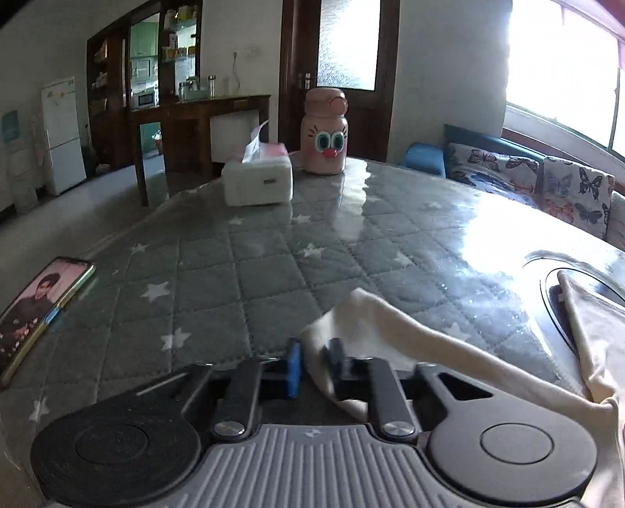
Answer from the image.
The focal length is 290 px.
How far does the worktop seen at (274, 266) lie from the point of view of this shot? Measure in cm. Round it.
25 cm
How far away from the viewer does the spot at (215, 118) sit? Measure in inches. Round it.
76 in
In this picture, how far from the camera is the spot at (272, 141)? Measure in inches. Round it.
83 in
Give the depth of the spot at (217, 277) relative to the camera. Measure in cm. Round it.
24 cm
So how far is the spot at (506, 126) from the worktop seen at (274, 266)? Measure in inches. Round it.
98 in
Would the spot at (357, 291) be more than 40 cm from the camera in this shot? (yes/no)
no
